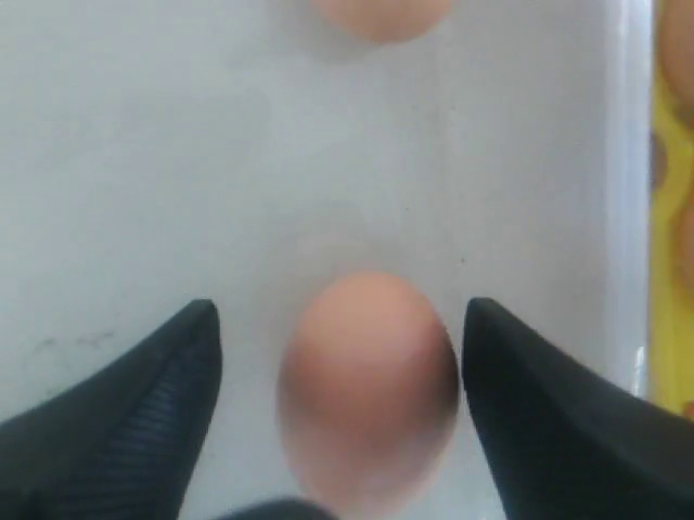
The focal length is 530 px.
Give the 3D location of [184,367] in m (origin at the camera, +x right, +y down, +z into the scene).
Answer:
(-0.032, 0.026, 0.107)

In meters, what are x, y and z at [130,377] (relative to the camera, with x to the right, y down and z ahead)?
(-0.036, 0.024, 0.090)

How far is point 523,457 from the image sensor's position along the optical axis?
95 mm

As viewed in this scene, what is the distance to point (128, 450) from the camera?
0.085 metres

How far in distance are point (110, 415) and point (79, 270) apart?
0.065 m

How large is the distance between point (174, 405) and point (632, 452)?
7.8 cm

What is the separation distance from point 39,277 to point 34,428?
6.8cm

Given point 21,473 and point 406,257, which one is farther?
point 406,257

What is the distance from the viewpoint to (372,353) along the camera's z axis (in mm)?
112

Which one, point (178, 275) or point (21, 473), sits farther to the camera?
point (178, 275)

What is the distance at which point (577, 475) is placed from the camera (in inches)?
2.88

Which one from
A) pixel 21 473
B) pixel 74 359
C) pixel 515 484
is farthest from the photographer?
pixel 74 359

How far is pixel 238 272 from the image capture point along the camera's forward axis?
14.1 cm

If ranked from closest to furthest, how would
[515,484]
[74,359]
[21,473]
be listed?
[21,473], [515,484], [74,359]

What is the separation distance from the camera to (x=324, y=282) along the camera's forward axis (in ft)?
0.483

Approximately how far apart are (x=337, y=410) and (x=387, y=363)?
0.014 meters

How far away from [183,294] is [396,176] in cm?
6.6

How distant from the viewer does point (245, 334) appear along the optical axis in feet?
0.471

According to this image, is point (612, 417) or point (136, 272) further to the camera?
point (136, 272)

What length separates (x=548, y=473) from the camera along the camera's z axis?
84 mm

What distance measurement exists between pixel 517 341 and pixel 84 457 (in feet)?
0.244

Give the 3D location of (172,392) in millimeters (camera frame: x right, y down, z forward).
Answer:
(-33, 30, 102)

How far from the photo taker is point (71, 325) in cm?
13.4
